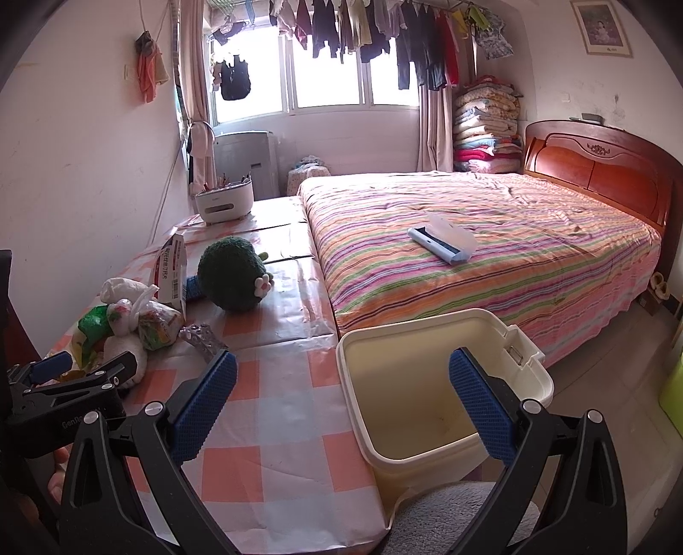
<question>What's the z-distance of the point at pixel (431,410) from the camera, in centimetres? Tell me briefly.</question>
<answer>Close to 36.1cm.</answer>
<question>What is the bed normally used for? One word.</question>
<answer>Sleeping</answer>
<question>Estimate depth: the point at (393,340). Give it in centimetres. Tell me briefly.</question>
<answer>It's about 30.8cm away.</answer>
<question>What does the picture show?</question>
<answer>A bedroom with a striped bed, a table with a checked cover holding various items, an open cream bin, and clothes hanging by a bright window, seen past black gripper jaws with blue pads.</answer>
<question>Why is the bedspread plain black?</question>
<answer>It isn't; it's multicoloured and striped.</answer>
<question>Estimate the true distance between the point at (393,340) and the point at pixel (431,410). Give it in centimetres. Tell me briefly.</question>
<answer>Around 16.2cm, point to point.</answer>
